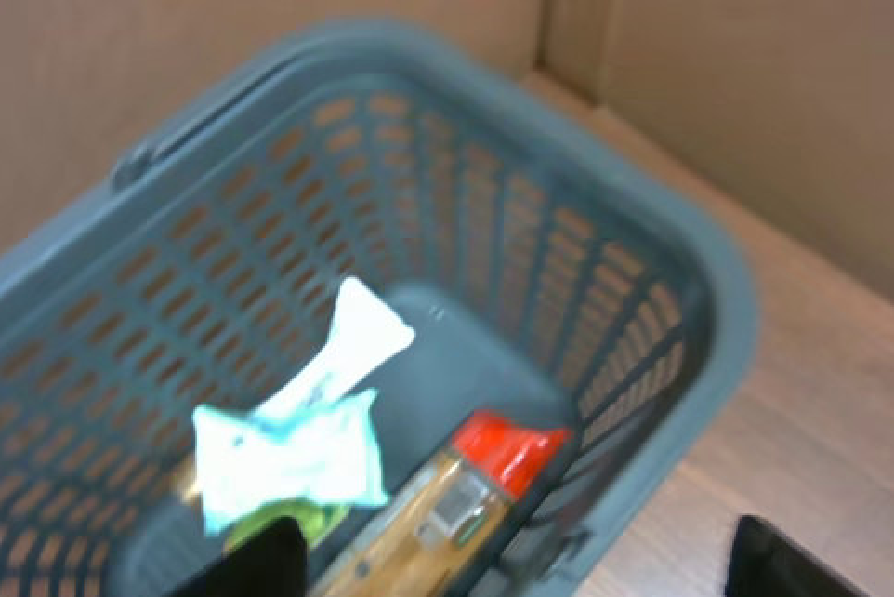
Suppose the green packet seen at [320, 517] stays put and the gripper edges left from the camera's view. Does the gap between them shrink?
yes
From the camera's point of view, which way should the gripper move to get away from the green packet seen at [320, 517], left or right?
right
